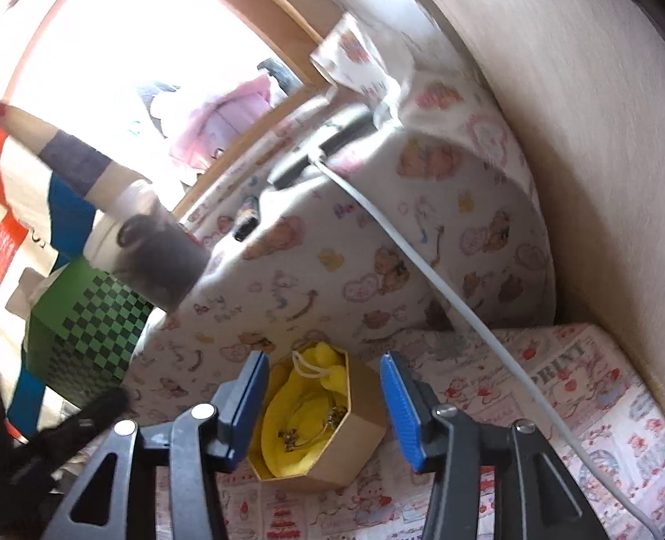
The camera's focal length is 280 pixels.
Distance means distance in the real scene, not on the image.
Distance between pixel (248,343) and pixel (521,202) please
262 mm
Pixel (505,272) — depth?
225 mm
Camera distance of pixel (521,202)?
181 mm
